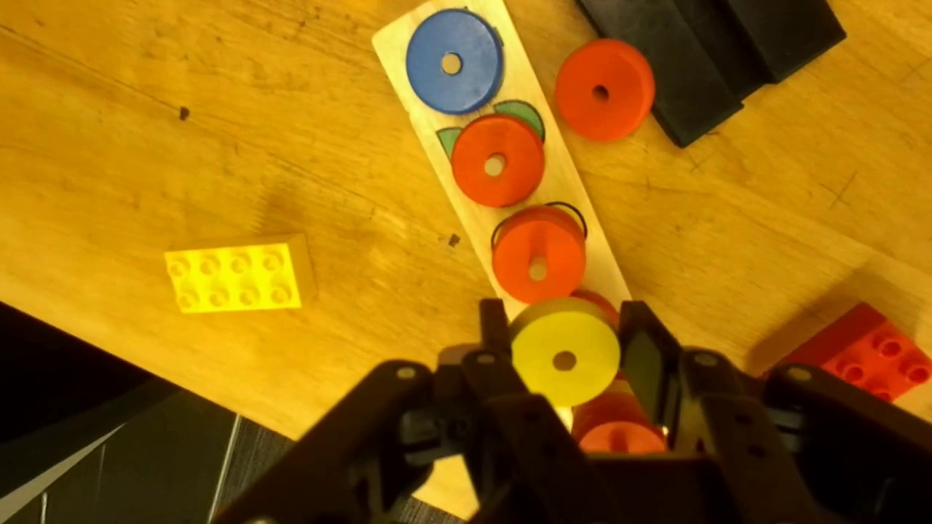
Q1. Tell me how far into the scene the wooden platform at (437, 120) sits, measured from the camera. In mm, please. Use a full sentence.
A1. Relative to the camera, the wooden platform at (437, 120) sits at a depth of 221 millimeters.

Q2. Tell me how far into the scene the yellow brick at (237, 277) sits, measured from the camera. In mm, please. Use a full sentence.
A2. Relative to the camera, the yellow brick at (237, 277) sits at a depth of 248 millimeters.

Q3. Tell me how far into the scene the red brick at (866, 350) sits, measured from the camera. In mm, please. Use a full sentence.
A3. Relative to the camera, the red brick at (866, 350) sits at a depth of 213 millimeters.

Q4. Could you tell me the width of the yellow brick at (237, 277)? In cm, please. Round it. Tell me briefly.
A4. Edge to edge, the yellow brick at (237, 277) spans 3 centimeters.

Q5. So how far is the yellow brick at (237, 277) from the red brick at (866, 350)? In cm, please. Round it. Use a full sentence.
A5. The distance separating the yellow brick at (237, 277) and the red brick at (866, 350) is roughly 27 centimeters.

